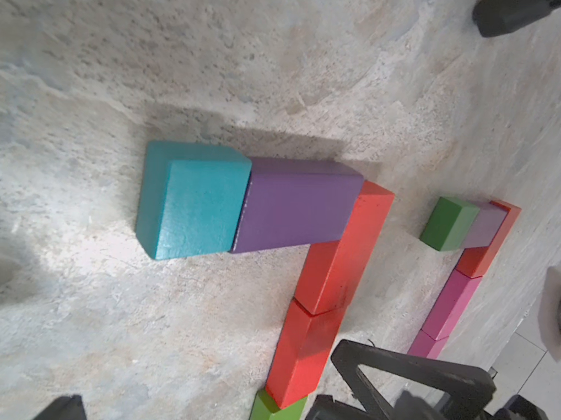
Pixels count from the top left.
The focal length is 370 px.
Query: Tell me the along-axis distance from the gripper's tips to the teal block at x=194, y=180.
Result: 3.2 centimetres
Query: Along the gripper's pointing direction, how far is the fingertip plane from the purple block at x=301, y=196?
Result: 5.5 centimetres
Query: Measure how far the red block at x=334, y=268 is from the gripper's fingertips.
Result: 8.4 centimetres
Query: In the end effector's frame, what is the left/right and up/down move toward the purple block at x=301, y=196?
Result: Right: 2.1 centimetres, up: 2.9 centimetres
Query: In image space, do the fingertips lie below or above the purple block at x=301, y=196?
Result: Below
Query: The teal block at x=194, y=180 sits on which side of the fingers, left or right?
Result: Left
